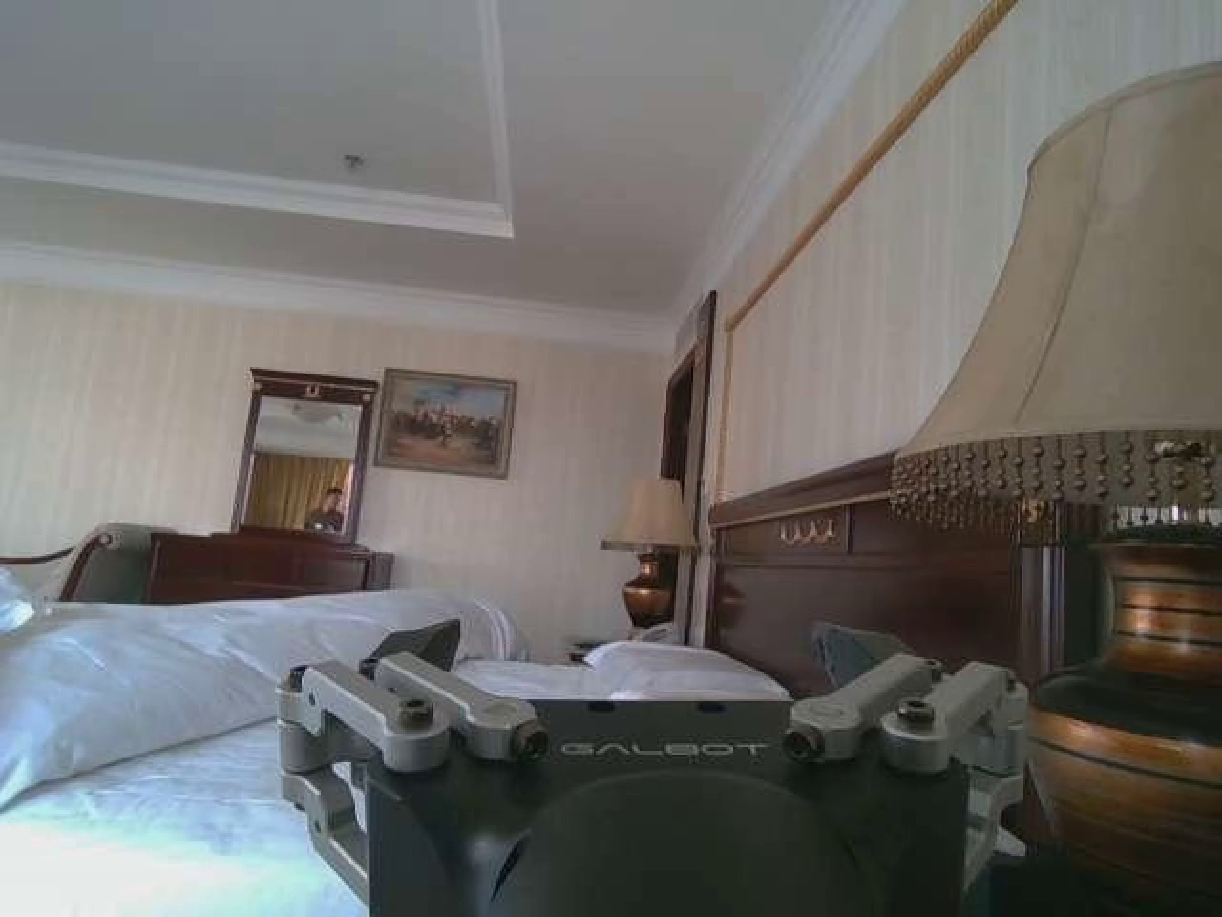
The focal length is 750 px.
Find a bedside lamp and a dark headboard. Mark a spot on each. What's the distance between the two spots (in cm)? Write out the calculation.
Bedside lamp: at (655, 524), depth ≈ 314.3 cm
Dark headboard: at (812, 549), depth ≈ 181.7 cm
Gap across the image ≈ 29.1 cm
Depth gap = 314.3 - 181.7 = 132.6 cm
Total distance = √(gap across the image² + depth gap²) = √(29.1² + 132.6²) = 135.8 cm
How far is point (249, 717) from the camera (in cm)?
132.9
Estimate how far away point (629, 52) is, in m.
2.31
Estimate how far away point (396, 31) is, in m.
2.44
